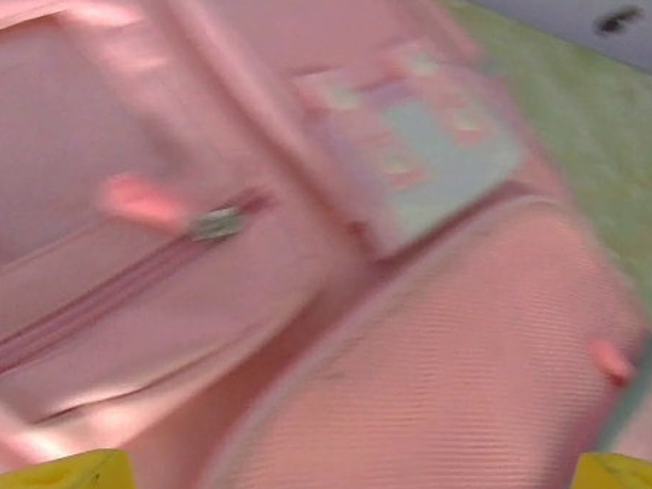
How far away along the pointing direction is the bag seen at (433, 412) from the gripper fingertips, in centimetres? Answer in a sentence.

Only counting the approach direction, the bag seen at (433, 412) is forward of the fingertip plane by 8.2 cm.

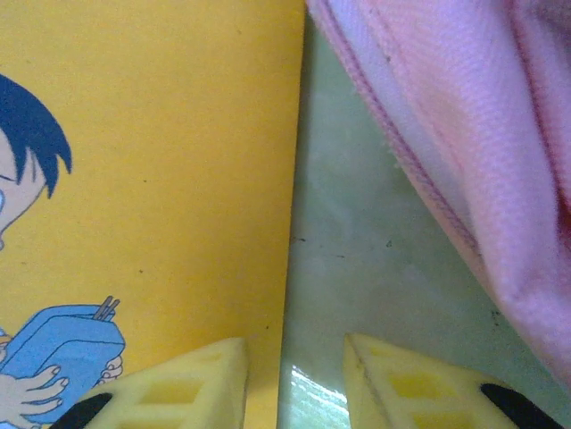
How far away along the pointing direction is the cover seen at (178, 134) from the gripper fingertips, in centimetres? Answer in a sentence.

Only counting the approach direction, the cover seen at (178, 134) is forward of the fingertip plane by 1.4 cm.

